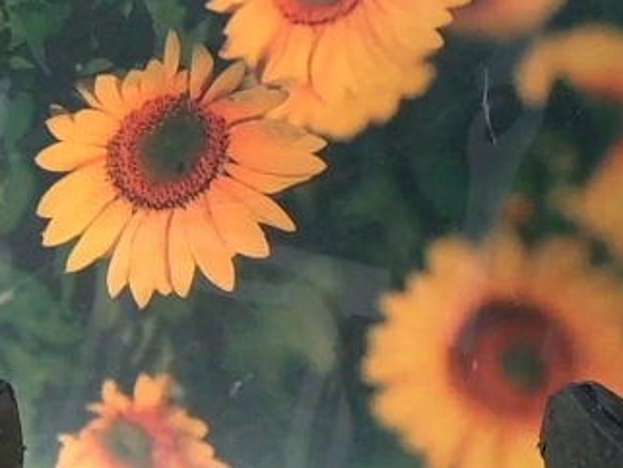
* **the spot at (319, 416) depth from viewpoint:** 170 mm
* **less depth (the spot at (396, 362) vs the spot at (28, 356)):** the spot at (396, 362)
* **the spot at (245, 342) observed depth:** 176 mm
* **depth reading for the spot at (385, 449):** 165 mm
* **3D distance between the spot at (245, 342) and the spot at (319, 416):** 23 mm
* **estimated 3D distance, the spot at (28, 356) to the spot at (618, 311):** 139 mm
* **distance from the spot at (385, 449) to the spot at (497, 187):** 60 mm
